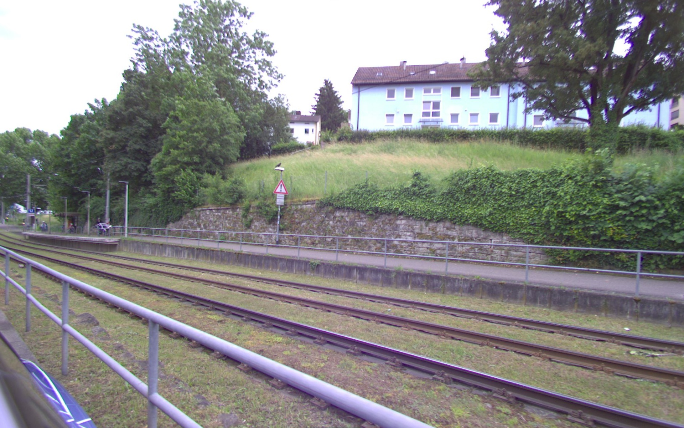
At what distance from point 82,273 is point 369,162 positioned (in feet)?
50.3

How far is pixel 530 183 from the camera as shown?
10.9m

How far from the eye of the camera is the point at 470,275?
9755mm

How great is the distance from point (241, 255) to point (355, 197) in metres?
5.70

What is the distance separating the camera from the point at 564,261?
10068mm

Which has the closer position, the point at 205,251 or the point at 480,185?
the point at 480,185

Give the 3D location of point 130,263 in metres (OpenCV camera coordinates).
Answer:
(-11.88, 2.84, 20.49)

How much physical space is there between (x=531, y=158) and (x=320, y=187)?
41.2 feet

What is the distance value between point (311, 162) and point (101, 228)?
2422 centimetres

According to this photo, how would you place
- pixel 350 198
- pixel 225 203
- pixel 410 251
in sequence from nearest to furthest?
pixel 410 251 → pixel 350 198 → pixel 225 203

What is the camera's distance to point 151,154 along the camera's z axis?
105 feet

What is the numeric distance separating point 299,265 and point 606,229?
9447 millimetres

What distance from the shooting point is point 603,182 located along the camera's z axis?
9529mm

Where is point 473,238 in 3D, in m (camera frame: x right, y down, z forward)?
(4.60, 0.84, 11.95)

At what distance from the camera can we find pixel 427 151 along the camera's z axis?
25468mm

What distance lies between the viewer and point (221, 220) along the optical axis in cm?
2293

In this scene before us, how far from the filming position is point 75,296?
420 inches

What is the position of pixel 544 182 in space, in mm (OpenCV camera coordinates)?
(6226, -868, 10641)

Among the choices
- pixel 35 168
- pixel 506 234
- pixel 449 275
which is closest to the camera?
pixel 449 275

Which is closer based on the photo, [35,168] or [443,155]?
[443,155]

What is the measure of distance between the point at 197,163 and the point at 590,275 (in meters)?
24.4

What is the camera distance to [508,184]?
11305 mm
